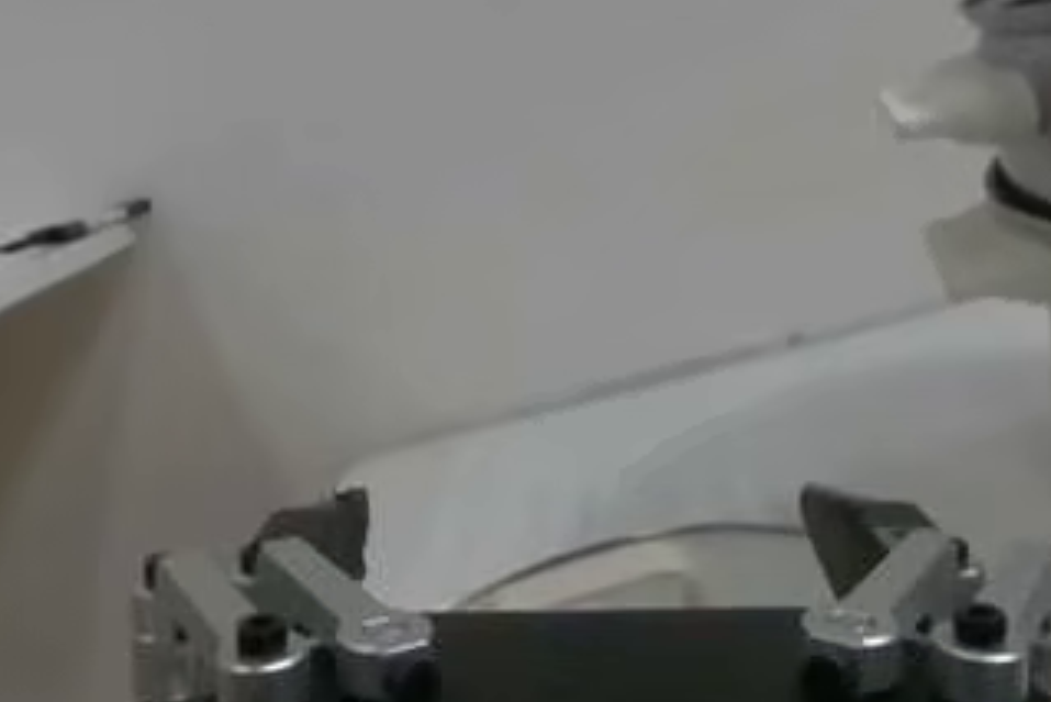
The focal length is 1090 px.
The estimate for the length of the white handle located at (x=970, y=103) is 5 centimetres.
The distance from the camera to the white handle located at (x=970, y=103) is 37 centimetres.
